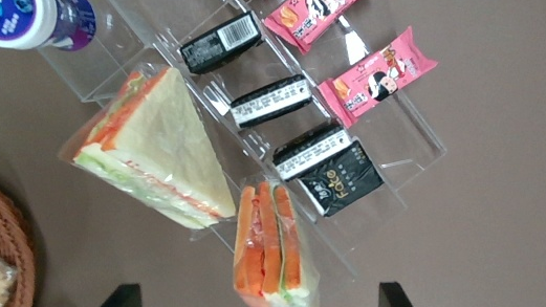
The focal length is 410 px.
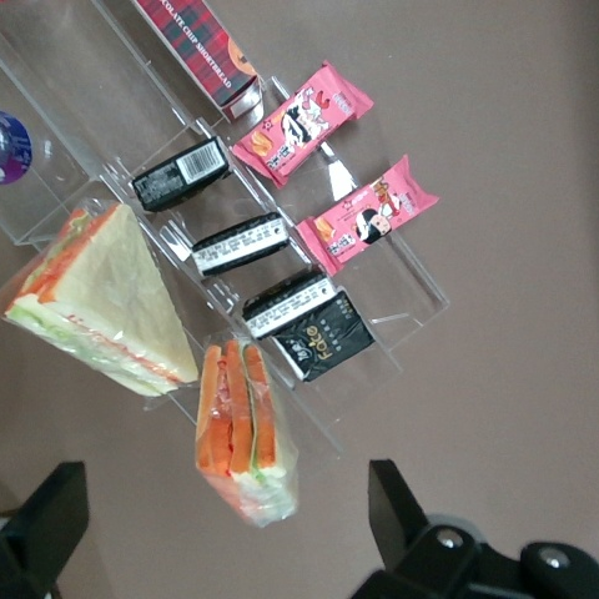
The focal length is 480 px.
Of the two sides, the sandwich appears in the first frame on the left.
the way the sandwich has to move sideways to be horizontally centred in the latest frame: right.
